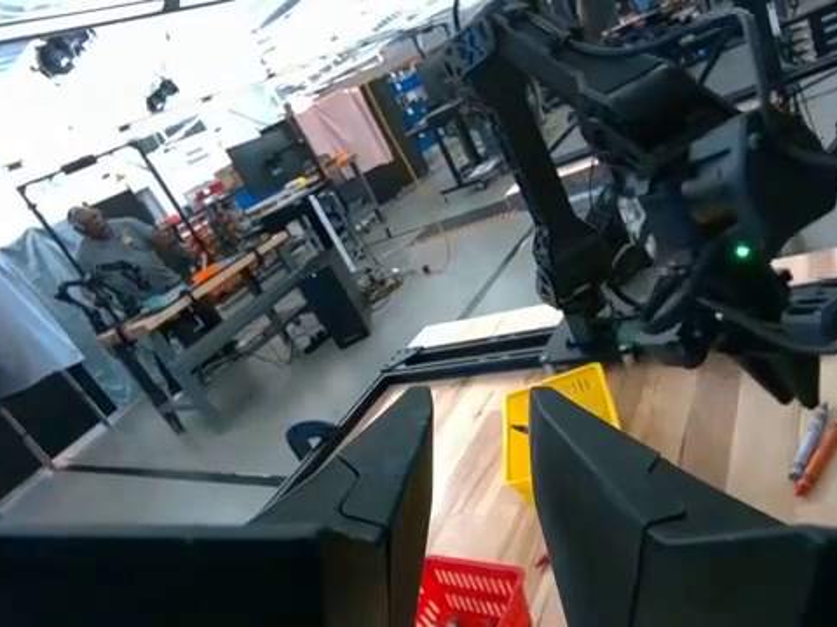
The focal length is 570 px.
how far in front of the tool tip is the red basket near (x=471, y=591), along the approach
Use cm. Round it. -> 26 cm.
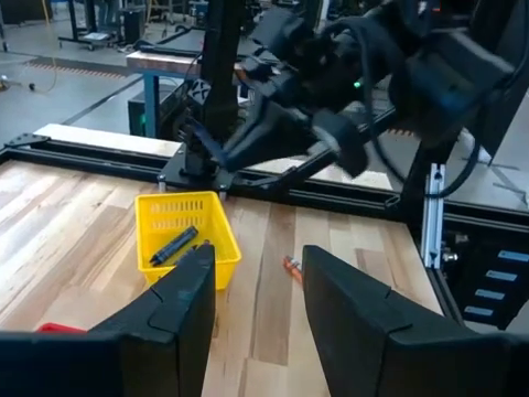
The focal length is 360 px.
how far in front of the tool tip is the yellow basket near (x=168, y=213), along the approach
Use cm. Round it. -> 38 cm.
